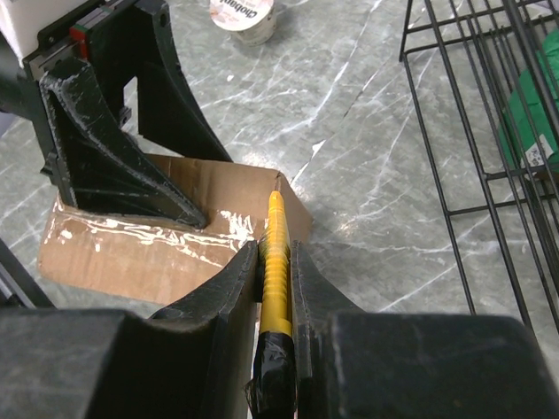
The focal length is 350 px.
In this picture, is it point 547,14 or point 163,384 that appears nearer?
point 163,384

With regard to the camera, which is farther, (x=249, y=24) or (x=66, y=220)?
(x=249, y=24)

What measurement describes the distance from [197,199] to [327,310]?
180 millimetres

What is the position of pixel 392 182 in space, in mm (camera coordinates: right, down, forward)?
(137, -32, 418)

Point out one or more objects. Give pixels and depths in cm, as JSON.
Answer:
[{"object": "yellow utility knife", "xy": [277, 253], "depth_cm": 13.1}, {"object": "box", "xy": [148, 248], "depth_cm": 23.7}]

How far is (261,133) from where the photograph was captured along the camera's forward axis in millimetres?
482

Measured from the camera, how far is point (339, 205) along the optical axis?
0.43 metres

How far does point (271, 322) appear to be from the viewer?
97 mm

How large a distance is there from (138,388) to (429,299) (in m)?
0.40

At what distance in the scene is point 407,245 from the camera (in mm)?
400

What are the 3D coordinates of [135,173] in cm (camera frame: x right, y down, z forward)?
(-8.2, -2.1, 19.9)

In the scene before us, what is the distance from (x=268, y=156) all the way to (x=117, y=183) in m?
0.28

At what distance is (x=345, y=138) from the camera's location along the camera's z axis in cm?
44.6

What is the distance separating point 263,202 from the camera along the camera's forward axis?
22.8 cm

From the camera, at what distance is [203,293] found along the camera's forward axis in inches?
3.55

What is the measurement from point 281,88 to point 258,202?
307 millimetres

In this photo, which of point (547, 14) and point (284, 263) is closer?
point (284, 263)

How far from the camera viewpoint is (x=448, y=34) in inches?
16.96
